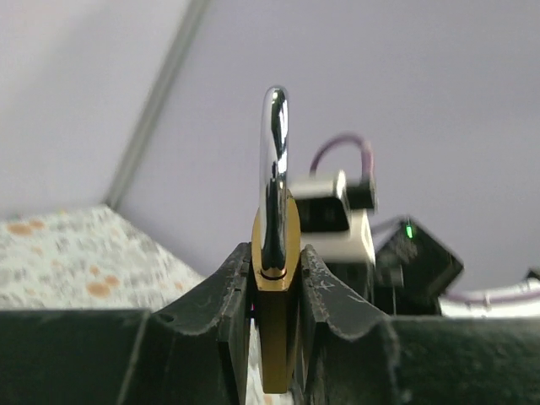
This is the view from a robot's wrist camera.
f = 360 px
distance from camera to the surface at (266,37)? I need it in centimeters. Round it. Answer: around 80 centimeters
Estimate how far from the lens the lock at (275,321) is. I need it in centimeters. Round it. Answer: around 11 centimeters
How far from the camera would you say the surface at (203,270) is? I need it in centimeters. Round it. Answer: around 89 centimeters
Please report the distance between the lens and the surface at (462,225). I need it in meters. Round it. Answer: around 0.71 meters
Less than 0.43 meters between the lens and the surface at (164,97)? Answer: no
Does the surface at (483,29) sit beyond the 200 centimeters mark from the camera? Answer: no
